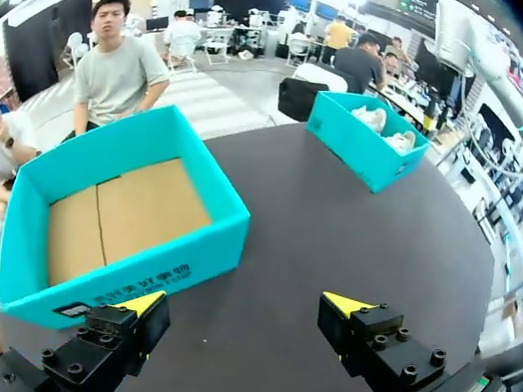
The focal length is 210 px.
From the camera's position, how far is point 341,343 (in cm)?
7.1

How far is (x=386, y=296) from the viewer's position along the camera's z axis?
33.4 cm

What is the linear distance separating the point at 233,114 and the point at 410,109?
6.337ft

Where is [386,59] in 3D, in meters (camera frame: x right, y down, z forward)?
(2.079, -2.282, 2.498)

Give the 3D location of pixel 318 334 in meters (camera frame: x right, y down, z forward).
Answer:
(0.095, 0.218, 0.276)

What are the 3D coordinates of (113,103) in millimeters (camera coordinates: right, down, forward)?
(-778, -523, 854)

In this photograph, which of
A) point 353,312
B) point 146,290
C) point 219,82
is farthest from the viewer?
point 219,82

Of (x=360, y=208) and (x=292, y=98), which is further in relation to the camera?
(x=292, y=98)

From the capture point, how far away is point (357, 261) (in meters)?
0.376

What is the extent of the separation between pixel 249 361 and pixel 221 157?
42.5 cm

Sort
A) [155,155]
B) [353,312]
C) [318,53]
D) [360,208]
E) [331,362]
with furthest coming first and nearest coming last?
[318,53], [360,208], [155,155], [331,362], [353,312]

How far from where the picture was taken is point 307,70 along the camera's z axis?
1435 millimetres

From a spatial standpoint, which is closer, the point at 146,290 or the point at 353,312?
the point at 353,312

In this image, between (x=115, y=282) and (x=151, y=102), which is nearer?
(x=115, y=282)

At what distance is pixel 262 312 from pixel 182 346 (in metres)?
0.132

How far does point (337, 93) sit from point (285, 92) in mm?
932

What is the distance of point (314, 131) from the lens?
633mm

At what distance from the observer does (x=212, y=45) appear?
3859 mm

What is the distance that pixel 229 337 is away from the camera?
0.830ft

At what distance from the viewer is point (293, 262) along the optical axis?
35.2cm

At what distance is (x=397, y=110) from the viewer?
2.393 metres

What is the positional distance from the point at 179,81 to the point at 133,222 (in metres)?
3.173

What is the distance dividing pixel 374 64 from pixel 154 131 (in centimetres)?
189.4
